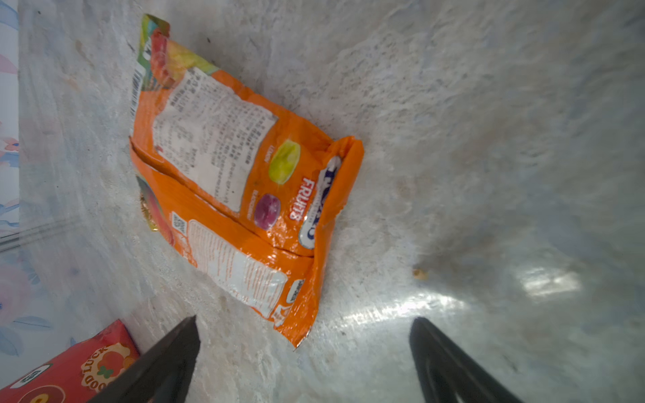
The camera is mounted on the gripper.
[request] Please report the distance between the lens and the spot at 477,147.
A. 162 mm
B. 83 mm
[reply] B
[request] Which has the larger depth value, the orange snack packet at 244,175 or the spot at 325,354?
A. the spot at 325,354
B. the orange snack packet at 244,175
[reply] A
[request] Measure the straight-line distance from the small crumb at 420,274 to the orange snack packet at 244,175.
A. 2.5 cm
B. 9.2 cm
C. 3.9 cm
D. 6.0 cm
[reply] B
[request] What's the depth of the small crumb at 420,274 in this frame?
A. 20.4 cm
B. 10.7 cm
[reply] B
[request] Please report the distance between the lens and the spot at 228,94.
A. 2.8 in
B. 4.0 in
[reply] B
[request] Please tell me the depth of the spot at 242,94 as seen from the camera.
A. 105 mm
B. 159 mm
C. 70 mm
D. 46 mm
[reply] A
